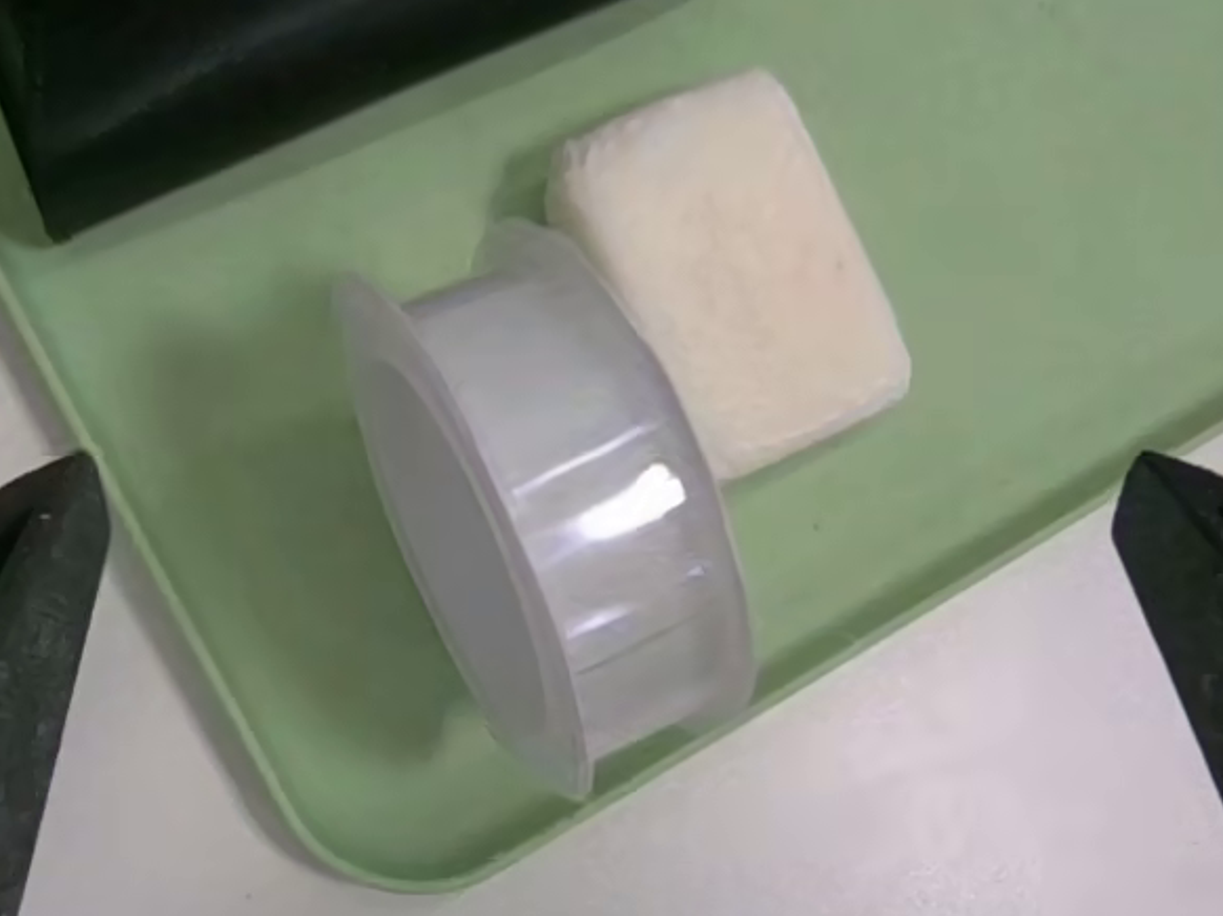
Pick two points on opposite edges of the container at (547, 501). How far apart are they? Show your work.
Physical span ≈ 8.6 cm
Opposite edges: (461, 282), (648, 737)
Span in pixels = √((648 − 461)² + (737 − 282)²) = 492 px
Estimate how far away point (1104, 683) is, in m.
0.337
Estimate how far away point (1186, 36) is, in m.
0.355
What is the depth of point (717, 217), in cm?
29.6
